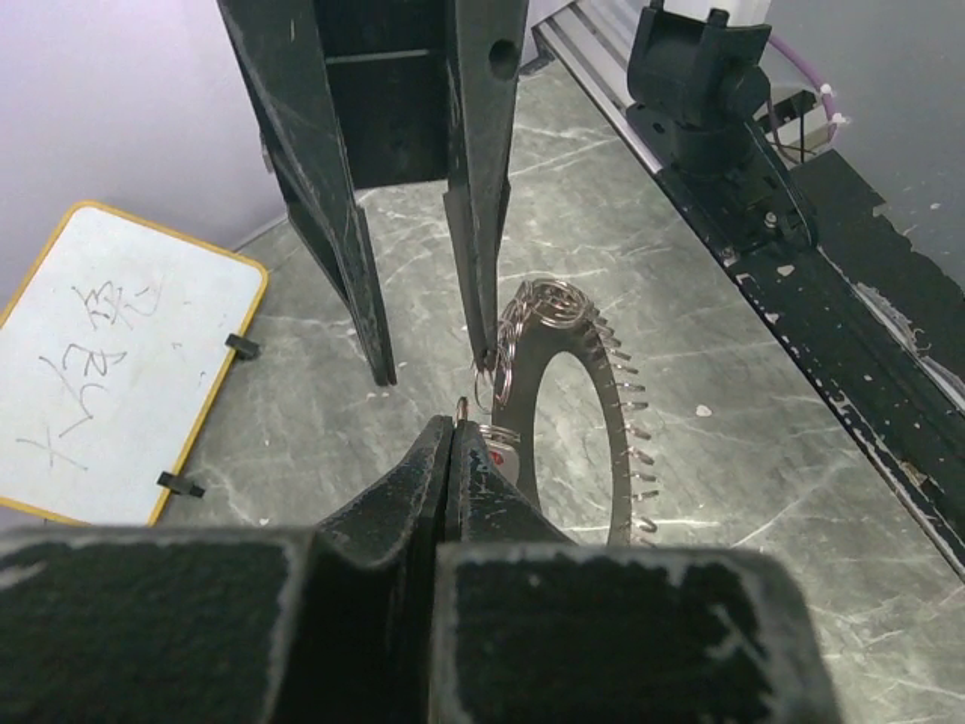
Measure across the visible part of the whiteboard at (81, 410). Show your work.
Real size ~ 29.8 cm
Opposite edges: (33, 513), (167, 230)
Size in the image = sqrt((167 - 33)**2 + (513 - 230)**2) = 313 px
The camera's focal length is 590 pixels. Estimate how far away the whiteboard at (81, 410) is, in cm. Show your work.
Depth = focal length * real size / size in the image = 590 * 29.8 / 313 = 56.2 cm
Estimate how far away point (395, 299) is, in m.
0.580
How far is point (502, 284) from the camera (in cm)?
54.1
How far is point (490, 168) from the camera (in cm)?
15.3
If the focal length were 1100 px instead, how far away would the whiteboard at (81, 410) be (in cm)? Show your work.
Depth = focal length * real size / size in the image = 1100 * 29.8 / 313 = 104.7 cm
